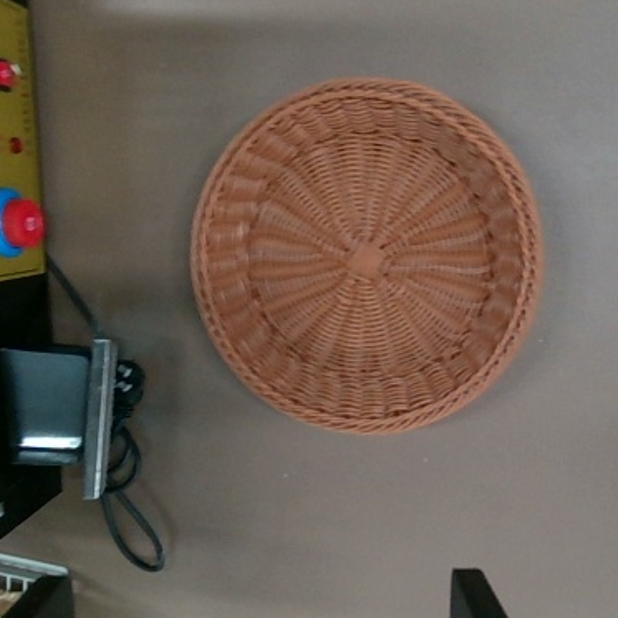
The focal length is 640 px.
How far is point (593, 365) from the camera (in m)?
0.585
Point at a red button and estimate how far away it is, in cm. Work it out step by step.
Location: (24, 217)
Edge pixels: (22, 199), (22, 247)
Span in the image = 247 - 199 = 48 px
Physical span: about 4.1 cm
Depth = focal length * physical span / span in the image = 640 * 4.1 / 48 = 54.7 cm
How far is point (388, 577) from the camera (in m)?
0.661
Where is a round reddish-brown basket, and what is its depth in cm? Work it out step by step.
Location: (365, 242)
Edge pixels: (366, 78), (366, 433)
Span in the image = 433 - 78 = 355 px
Physical span: about 29.3 cm
Depth = focal length * physical span / span in the image = 640 * 29.3 / 355 = 52.8 cm
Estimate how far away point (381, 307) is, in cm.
58.1
